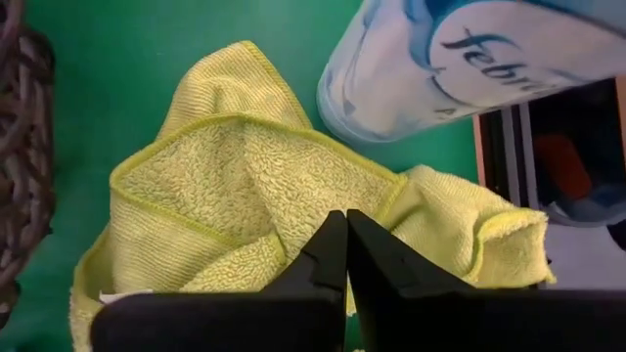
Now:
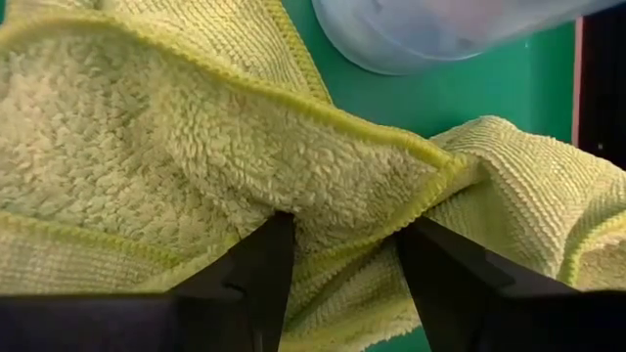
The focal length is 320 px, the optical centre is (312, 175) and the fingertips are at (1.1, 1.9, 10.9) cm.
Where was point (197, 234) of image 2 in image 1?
[252, 231]
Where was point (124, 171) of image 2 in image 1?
[218, 193]
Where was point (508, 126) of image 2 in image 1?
[428, 169]
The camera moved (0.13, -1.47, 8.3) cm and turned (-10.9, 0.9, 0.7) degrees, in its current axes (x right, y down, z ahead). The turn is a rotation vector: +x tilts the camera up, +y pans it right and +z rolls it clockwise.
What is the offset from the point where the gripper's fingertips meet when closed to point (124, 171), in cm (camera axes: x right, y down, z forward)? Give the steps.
In image 1: (218, 193)
Lens distortion: small
With the camera's turn undone = (218, 193) rotated by (10.9, -0.9, -0.7) degrees = (212, 133)
Shift in x = 212 - 124 = 88 px
Pixels from centre = 212 - 312 = -100 px
Depth = (focal length * move right - pixels from centre * move ahead) / shift = (320 * 0.13 - (-100) * 8.3) / 88 = (41.6 - (-830)) / 88 = 871.6 / 88 = 9.9 cm
Right of the camera = (x - centre x) * depth / focal length = (124 - 312) * 9.9 / 320 = -5.8 cm
Down from the camera = (y - centre y) * depth / focal length = (171 - 175) * 9.9 / 320 = -0.1 cm
Offset = (right, down, depth) - fingertips = (-5.8, -0.1, 9.9) - (1.1, 1.9, 10.9) = (-6.9, -2.0, -1.0) cm
Between the fingers? no
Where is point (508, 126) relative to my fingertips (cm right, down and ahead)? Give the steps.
In image 1: (428, 169)
Lens distortion: small
With the camera's turn undone = (428, 169) rotated by (10.9, -0.9, -0.7) degrees = (424, 106)
Shift in x = 424 - 508 = -84 px
Pixels from centre = 424 - 312 = 112 px
Depth = (focal length * move right - pixels from centre * move ahead) / shift = (320 * 0.13 - 112 * 8.3) / (-84) = (41.6 - 929.6) / (-84) = -888 / (-84) = 10.6 cm
Right of the camera = (x - centre x) * depth / focal length = (508 - 312) * 10.6 / 320 = 6.5 cm
Down from the camera = (y - centre y) * depth / focal length = (126 - 175) * 10.6 / 320 = -1.6 cm
Offset = (right, down, depth) - fingertips = (6.5, -1.6, 10.6) - (1.1, 1.9, 10.9) = (5.4, -3.5, -0.3) cm
Between the fingers? no
